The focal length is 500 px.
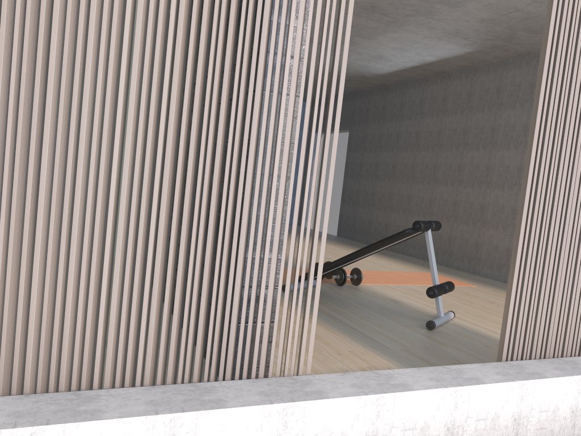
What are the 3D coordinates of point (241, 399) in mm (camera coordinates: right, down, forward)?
(-142, 534, 1478)

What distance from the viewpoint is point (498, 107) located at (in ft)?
21.0

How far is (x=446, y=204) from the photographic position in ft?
23.4

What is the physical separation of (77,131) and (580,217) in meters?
2.11

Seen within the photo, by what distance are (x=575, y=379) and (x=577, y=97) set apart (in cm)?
119

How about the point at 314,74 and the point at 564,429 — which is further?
the point at 564,429

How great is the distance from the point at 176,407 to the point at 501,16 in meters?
4.95

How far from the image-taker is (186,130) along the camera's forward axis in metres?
1.51

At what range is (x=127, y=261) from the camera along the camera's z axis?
4.79 feet

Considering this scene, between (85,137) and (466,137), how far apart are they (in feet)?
20.7

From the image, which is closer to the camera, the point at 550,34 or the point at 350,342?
the point at 550,34

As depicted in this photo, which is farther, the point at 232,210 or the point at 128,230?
the point at 232,210

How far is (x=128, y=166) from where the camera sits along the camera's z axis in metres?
1.43

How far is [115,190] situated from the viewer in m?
1.43

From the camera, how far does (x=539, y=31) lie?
524 centimetres

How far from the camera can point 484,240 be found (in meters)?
6.44

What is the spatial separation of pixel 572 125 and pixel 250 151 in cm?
149

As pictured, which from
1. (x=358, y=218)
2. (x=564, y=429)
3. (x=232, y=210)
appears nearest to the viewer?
(x=232, y=210)

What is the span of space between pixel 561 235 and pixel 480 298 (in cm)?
283

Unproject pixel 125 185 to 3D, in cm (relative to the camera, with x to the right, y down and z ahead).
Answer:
(-47, -9, 143)

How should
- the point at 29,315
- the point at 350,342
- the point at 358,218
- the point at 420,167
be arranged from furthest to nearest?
the point at 358,218
the point at 420,167
the point at 350,342
the point at 29,315

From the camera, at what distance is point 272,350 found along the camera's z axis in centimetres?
169

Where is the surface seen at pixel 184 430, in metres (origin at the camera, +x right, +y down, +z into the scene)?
(-0.29, 0.58, 1.37)
